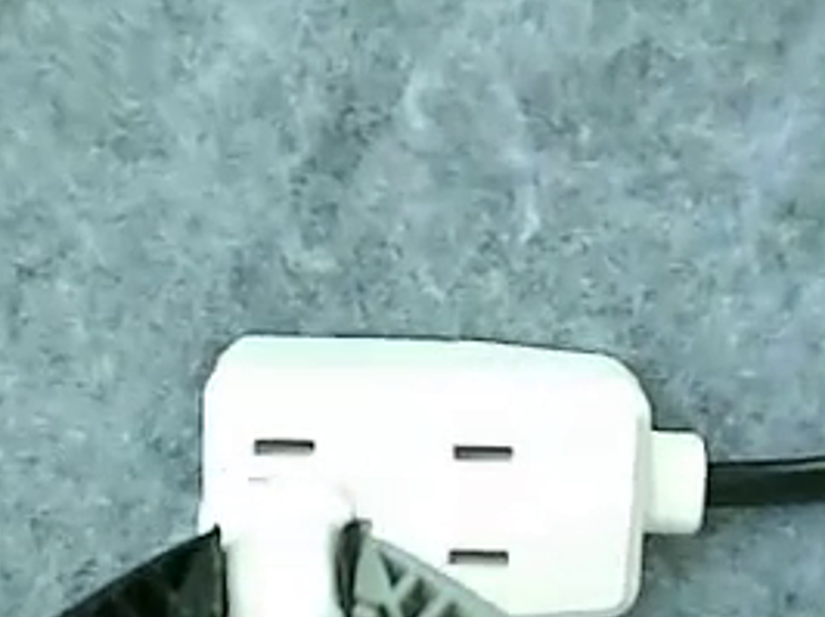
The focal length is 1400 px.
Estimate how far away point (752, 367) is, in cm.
16.5
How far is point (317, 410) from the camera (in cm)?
15.2
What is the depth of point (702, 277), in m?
0.163
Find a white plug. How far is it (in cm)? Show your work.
Location: (519, 469)
Edge pixels: (203, 451), (703, 502)
Size in the image = √((703 - 203)² + (502 - 451)²) = 503 px
True size ≈ 5.8 cm
Depth = focal length × true size / size in the image = 1400 × 5.8 / 503 = 16.1 cm
